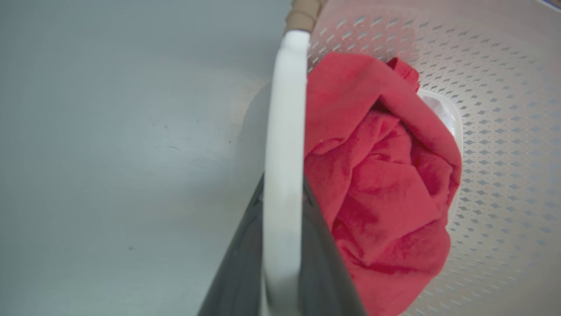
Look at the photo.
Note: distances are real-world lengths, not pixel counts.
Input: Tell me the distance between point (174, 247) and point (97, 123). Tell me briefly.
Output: distance from point (174, 247) to point (97, 123) is roughly 5.0 inches
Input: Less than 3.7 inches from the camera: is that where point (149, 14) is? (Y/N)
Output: N
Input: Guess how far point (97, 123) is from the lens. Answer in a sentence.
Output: Relative to the camera, point (97, 123) sits at a depth of 7.0 inches.
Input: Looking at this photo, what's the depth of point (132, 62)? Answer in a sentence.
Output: In this image, the depth of point (132, 62) is roughly 7.2 inches.
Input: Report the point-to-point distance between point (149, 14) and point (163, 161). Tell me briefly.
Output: Point (149, 14) and point (163, 161) are 5.1 inches apart.
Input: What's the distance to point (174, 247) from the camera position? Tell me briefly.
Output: The camera is separated from point (174, 247) by 7.4 inches.
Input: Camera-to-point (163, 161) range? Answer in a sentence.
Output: The distance between the camera and point (163, 161) comes out to 7.5 inches.
